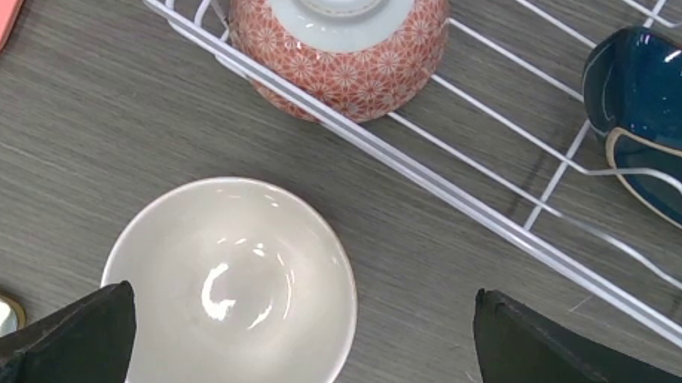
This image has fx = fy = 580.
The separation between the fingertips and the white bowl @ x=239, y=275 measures 0.172 meters.
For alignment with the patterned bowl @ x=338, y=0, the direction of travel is right.
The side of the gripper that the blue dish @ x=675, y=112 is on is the right.
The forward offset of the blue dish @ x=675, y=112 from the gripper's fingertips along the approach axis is 0.090 meters.
